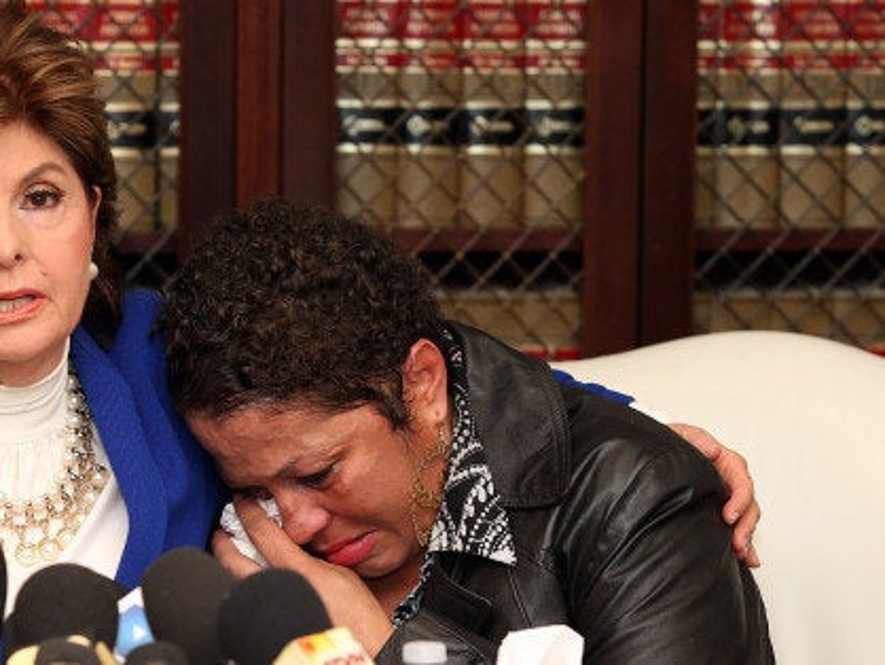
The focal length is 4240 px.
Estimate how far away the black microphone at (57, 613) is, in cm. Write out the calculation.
Edge pixels: (9, 615), (119, 615)
Physical size across the line of sight ~ 5.8 cm
Size in the image = 119 - 9 = 110 px
Depth = focal length * physical size / size in the image = 4240 * 5.8 / 110 = 223.6 cm
